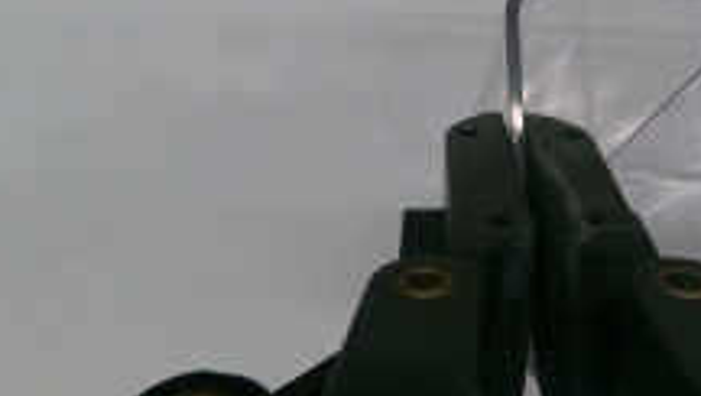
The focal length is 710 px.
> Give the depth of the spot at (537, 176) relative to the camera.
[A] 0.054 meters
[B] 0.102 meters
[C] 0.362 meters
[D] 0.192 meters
[B] 0.102 meters
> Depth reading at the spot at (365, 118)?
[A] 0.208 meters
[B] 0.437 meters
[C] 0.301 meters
[A] 0.208 meters
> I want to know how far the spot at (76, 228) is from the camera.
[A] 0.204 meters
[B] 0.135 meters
[A] 0.204 meters
